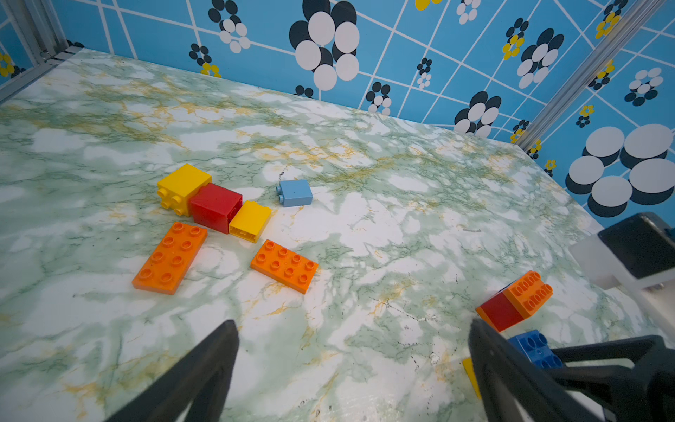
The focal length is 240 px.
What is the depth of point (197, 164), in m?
0.32
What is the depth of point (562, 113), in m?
0.78
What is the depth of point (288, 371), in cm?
20.2
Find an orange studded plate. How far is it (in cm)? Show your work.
Position in the image: (284, 266)
Edges: (257, 252), (311, 279)
Apparent span = √((311 − 257)² + (279 − 252)²) = 60 px
Real span ≈ 6.4 cm
Distance from the camera = focal length × real span ÷ apparent span = 240 × 6.4 ÷ 60 = 25.6 cm
